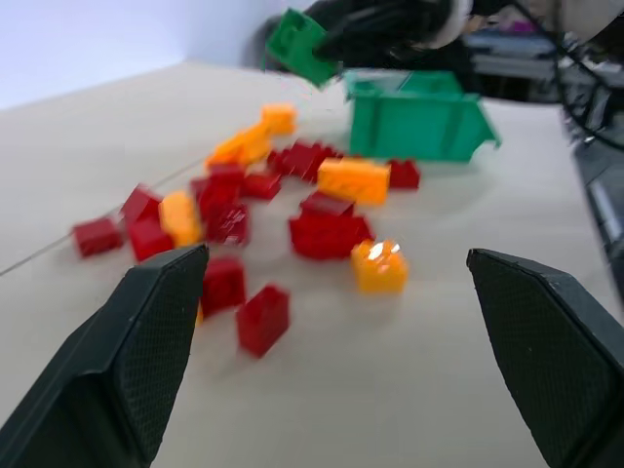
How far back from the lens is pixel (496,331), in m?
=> 0.088 metres
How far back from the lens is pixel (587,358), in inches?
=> 2.4 inches
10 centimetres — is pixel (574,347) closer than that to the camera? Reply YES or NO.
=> YES
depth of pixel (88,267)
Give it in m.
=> 0.276 metres
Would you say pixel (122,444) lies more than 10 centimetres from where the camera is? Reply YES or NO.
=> NO
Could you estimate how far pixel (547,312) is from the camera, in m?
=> 0.071 metres
